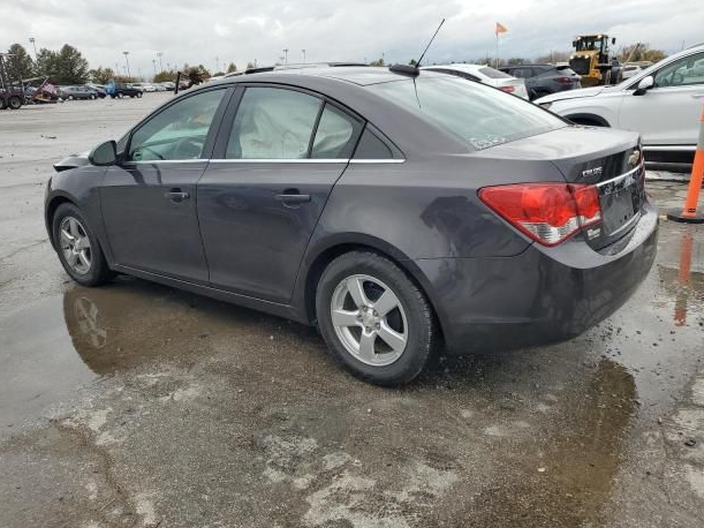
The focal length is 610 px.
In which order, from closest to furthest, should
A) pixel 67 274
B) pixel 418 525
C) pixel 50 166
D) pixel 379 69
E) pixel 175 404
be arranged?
1. pixel 418 525
2. pixel 175 404
3. pixel 379 69
4. pixel 67 274
5. pixel 50 166

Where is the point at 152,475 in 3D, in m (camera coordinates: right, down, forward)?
(-0.84, 0.89, 2.56)

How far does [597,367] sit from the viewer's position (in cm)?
334

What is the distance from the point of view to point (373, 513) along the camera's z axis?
2.29 metres

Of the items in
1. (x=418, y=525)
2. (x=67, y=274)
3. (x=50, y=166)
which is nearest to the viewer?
(x=418, y=525)

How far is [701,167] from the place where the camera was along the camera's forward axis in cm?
613

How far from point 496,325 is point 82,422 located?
2.04 meters

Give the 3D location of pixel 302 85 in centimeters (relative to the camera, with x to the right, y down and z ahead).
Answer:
(-28, -100, 343)

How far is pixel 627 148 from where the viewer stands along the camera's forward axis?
317 cm

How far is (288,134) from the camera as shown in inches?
136

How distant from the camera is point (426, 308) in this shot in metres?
2.91

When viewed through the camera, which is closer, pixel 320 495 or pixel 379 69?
pixel 320 495

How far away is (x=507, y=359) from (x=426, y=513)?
4.54ft

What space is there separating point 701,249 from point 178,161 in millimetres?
4390

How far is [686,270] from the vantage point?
15.8ft

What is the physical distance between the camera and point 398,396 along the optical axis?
311cm

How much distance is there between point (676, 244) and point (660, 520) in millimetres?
3872

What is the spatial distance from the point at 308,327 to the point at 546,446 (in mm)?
1800

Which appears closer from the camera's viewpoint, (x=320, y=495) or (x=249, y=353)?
(x=320, y=495)

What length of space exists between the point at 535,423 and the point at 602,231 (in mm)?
943

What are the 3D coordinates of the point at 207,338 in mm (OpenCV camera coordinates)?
(-920, 475, 3903)

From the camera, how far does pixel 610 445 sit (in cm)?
265

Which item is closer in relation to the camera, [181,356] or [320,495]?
[320,495]
